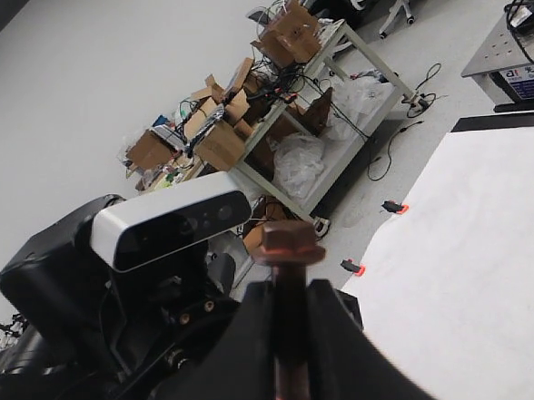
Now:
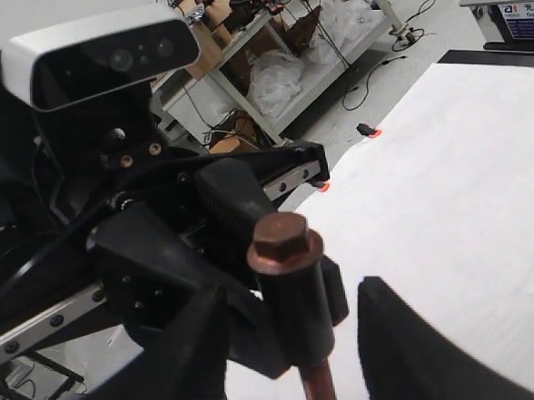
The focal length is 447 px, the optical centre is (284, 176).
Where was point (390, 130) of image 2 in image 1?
[416, 204]
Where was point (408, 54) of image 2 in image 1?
[424, 119]
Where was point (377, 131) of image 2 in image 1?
[404, 207]
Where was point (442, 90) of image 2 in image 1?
[460, 159]
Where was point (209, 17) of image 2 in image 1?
[229, 115]
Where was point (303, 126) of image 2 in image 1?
[333, 202]
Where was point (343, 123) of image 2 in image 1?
[372, 194]
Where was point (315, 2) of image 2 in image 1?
[326, 84]
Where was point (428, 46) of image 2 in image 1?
[442, 109]
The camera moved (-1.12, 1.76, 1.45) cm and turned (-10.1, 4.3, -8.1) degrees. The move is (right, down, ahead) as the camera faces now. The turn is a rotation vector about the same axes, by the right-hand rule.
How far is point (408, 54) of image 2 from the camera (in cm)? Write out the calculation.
Same point in image 1: (424, 119)
Lens distortion: small
Corrected for the turn = (424, 119) rotated by (10.1, -4.3, 8.1) degrees = (404, 57)
Shift in x = 404 − 408 = -4 px, too small to triangulate
Depth by eye ≈ 237.3 cm
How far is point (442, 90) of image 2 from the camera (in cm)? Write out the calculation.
Same point in image 1: (460, 159)
Lens distortion: small
Corrected for the turn = (460, 159) rotated by (10.1, -4.3, 8.1) degrees = (431, 103)
Shift in y = 103 − 90 = 13 px
Pixels from centre = 103 − 176 = -73 px
Depth = (focal length × move down − pixels from centre × move ahead) ÷ shift = (447 × 1.76 − (-73) × 1.45) ÷ 13 = (786.72 − (-105.85)) ÷ 13 = 892.57 ÷ 13 = 68.7 cm
